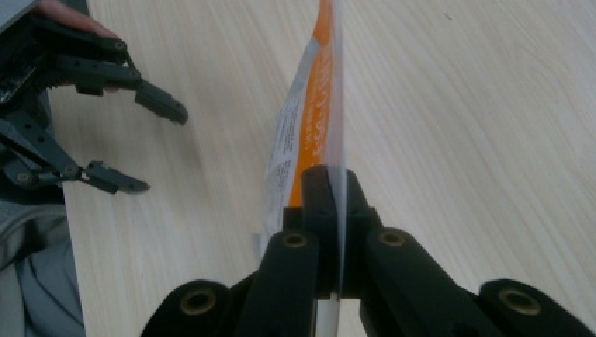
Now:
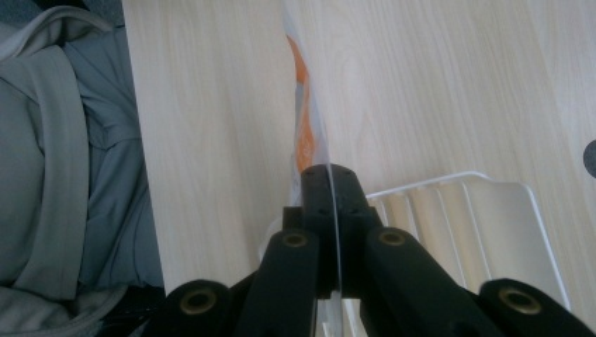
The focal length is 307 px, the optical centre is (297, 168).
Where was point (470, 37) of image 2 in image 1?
[572, 206]
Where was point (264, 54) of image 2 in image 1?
hidden
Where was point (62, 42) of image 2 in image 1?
[22, 254]
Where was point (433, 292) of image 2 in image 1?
on the gripper
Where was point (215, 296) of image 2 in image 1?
on the gripper
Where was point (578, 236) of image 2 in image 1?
out of view
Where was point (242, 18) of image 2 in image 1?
[228, 230]
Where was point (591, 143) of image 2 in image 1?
out of view
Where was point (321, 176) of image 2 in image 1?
on the gripper
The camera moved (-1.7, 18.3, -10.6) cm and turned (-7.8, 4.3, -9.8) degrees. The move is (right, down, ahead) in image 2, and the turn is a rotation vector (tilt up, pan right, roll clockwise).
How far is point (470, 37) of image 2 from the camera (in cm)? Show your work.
Match in image 1: (572, 206)
Lens distortion: small
With the camera's turn undone = (572, 206) rotated by (7.8, -4.3, 9.8) degrees = (523, 204)
Parallax in y = 204 − 37 = 167 px
Pixels from centre = 204 − 168 = 36 px
Depth = (focal length × move down − pixels from centre × move ahead) ÷ parallax = (307 × 18.3 − 36 × (-10.6)) ÷ 167 = (5618.1 − (-381.6)) ÷ 167 = 5999.7 ÷ 167 = 35.9 cm
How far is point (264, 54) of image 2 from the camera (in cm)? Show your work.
Match in image 1: hidden, so can't triangulate
Depth ≈ 35.8 cm
